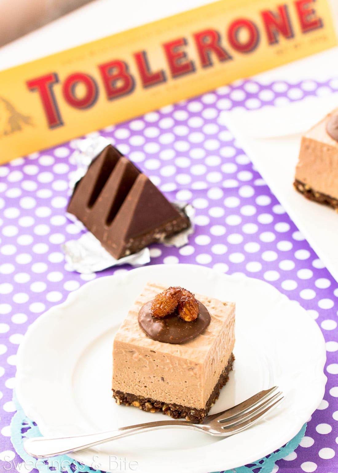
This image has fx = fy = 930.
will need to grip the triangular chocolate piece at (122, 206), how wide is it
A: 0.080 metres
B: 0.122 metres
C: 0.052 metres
C
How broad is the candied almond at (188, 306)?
0.011 metres
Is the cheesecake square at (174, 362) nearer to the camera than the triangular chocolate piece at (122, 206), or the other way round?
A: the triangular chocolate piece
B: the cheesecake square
B
